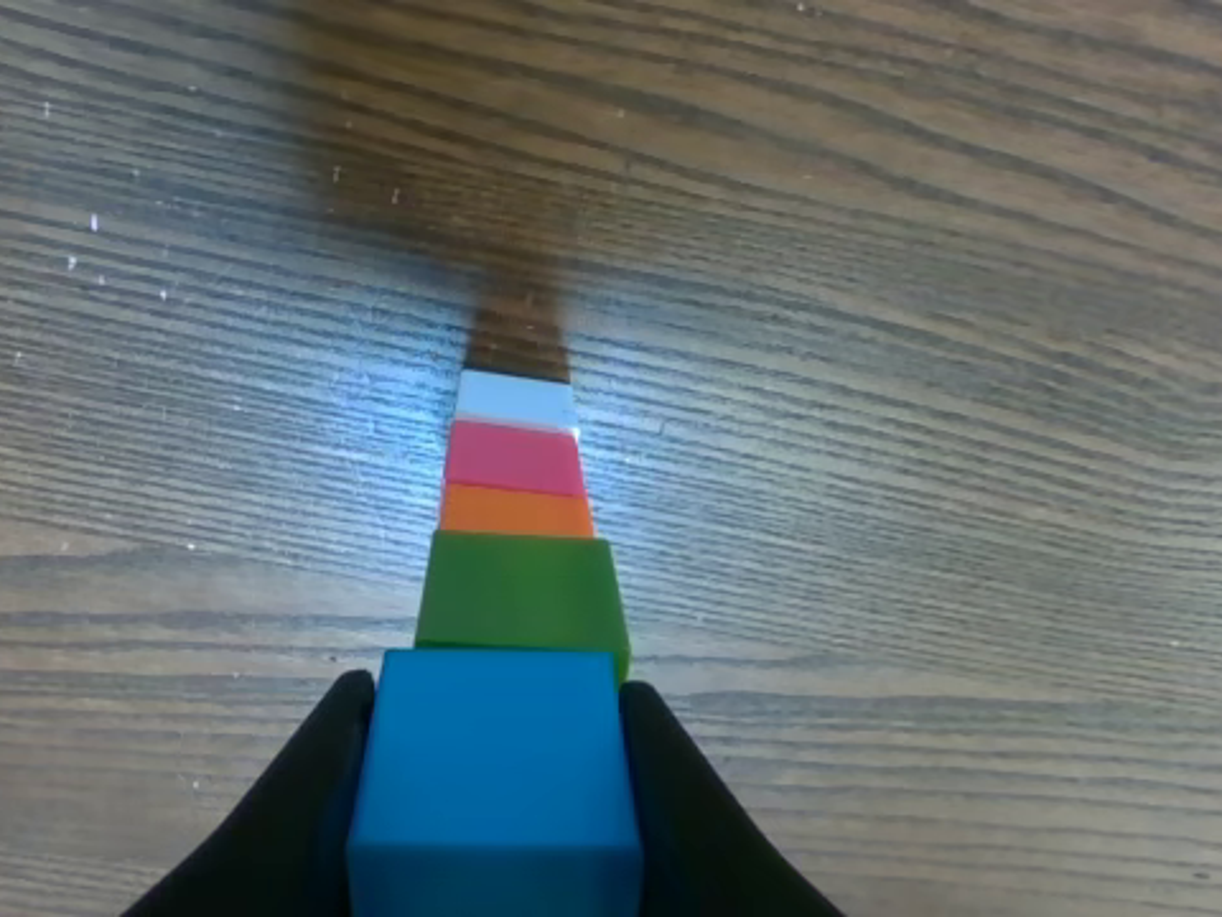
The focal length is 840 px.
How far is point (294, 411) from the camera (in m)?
0.20
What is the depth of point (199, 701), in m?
0.23
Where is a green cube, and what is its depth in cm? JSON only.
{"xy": [523, 594], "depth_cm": 10.5}
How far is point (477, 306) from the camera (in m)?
0.18
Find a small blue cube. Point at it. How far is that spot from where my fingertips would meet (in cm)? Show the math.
Where the fingertips would meet: at (495, 723), depth ~ 9.9 cm
Small blue cube: at (459, 806), depth ~ 7.2 cm
Ahead = object depth - fingertip depth = 7.2 - 9.9 = -2.7 cm
Right of the fingertips ~ -0.3 cm
Down from the fingertips ~ -0.1 cm
Distance = sqrt(ahead**2 + right**2 + down**2) = sqrt((-2.7)**2 + (-0.3)**2 + (-0.1)**2) = 2.7 cm
